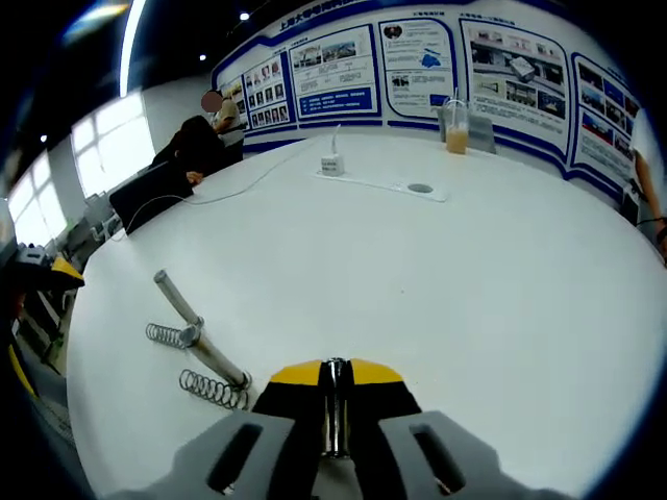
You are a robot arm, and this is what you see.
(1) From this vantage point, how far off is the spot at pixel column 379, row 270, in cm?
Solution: The camera is 18.6 centimeters from the spot at pixel column 379, row 270.
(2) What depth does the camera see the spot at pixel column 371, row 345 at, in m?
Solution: Somewhere near 0.131 meters.
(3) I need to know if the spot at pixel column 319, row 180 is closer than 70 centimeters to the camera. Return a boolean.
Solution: True
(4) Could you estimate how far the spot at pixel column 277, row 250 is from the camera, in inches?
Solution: The spot at pixel column 277, row 250 sits about 8.8 inches away.
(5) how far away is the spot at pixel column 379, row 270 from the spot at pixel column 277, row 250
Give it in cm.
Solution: About 10.8 centimeters, straight-line.
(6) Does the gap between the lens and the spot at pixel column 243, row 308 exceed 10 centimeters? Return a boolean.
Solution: True
